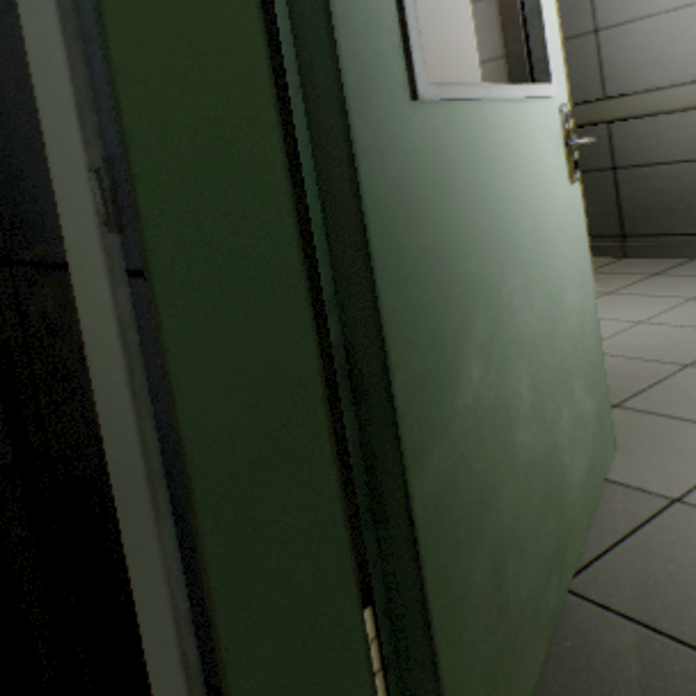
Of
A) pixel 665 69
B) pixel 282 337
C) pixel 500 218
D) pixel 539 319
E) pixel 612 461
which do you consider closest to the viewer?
pixel 282 337

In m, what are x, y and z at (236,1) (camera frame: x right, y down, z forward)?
(-0.13, -0.40, 0.79)

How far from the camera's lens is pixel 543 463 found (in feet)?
5.32

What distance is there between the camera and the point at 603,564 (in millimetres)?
1868

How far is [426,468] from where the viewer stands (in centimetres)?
108

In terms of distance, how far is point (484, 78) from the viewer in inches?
228

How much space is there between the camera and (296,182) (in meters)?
0.92

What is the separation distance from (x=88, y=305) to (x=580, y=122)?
16.5 ft

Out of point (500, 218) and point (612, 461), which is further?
point (612, 461)

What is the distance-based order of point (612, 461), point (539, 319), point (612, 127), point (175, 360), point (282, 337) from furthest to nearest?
1. point (612, 127)
2. point (612, 461)
3. point (539, 319)
4. point (282, 337)
5. point (175, 360)

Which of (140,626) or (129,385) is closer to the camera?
(129,385)

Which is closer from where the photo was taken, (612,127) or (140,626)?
(140,626)

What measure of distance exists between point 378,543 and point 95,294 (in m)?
0.52

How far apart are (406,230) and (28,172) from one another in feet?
1.86

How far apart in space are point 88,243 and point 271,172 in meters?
0.23

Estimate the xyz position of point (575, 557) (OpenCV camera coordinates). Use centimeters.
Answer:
(52, 46, 182)

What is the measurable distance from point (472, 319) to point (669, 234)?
4.30 m

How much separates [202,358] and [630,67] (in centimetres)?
490

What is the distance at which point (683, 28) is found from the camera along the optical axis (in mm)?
4474

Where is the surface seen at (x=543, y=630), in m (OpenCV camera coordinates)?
(0.37, 0.52, 1.55)

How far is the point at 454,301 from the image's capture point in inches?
47.2

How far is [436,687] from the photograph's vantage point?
1.10 m

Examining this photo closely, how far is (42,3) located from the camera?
0.76m
